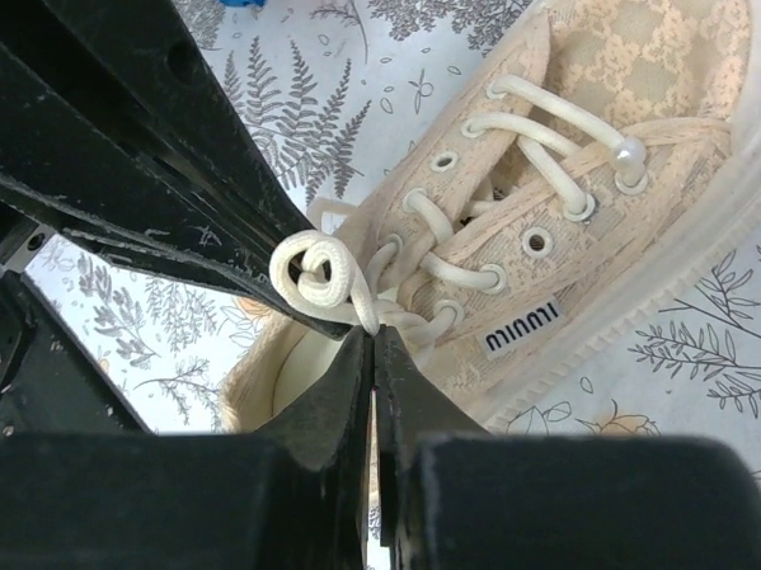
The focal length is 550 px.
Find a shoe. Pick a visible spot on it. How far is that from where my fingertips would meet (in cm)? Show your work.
Where the fingertips would meet: at (374, 339), depth ≈ 14.9 cm
Shoe: at (595, 173), depth ≈ 15.3 cm
Ahead = object depth - fingertip depth = 15.3 - 14.9 = 0.4 cm
Right of the fingertips ≈ 6.2 cm
Down from the fingertips ≈ -4.6 cm
Straight-line distance = √(ahead² + right² + down²) = √(0.4² + 6.2² + (-4.6)²) = 7.7 cm
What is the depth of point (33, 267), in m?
0.41
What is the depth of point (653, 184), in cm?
15.2
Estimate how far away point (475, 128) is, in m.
0.17
